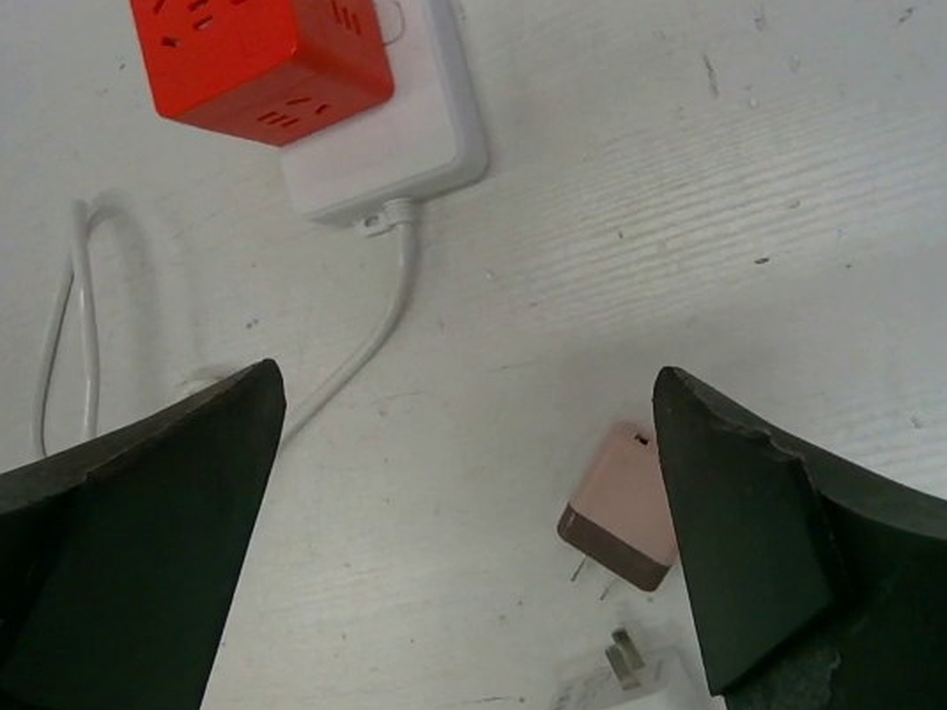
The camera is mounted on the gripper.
Q1. So in this frame, is the white plug adapter at 634,689 off to the right or the left of the gripper?
A1. Right.

Q2. To reach the white power strip at 418,146, does the white plug adapter at 634,689 need to go left or right, judging by the image?
A2. Left.

Q3. If the camera-carrying gripper advances 30 centimetres, do the fingertips stop short of the point even with the white power strip at 418,146?
A3. No.

Q4. Relative to the photo, should the white plug adapter at 634,689 be pushed down or up so it arrives at the white power strip at 418,146?
A4. Up.

